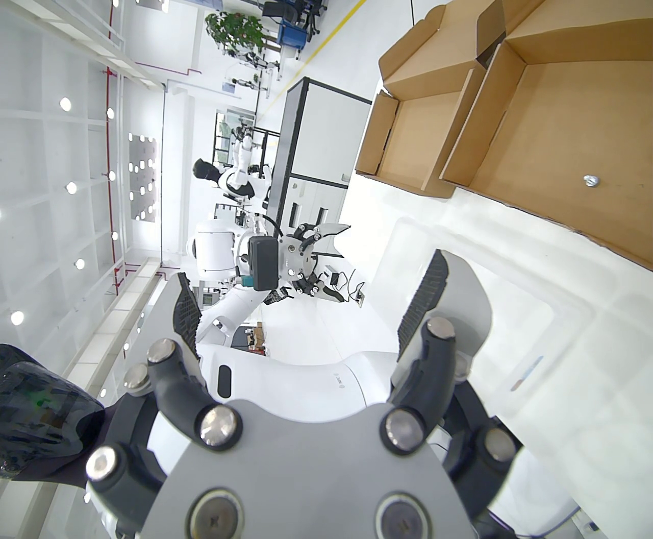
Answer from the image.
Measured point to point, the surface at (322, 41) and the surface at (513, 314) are 4.6 m apart.
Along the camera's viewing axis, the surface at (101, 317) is 4.9 m out.
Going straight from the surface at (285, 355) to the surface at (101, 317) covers 4.0 m.
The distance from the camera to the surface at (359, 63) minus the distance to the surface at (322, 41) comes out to -1.1 m.
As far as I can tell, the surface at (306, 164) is 1.0 m from the camera.
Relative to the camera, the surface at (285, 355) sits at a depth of 4.0 m.
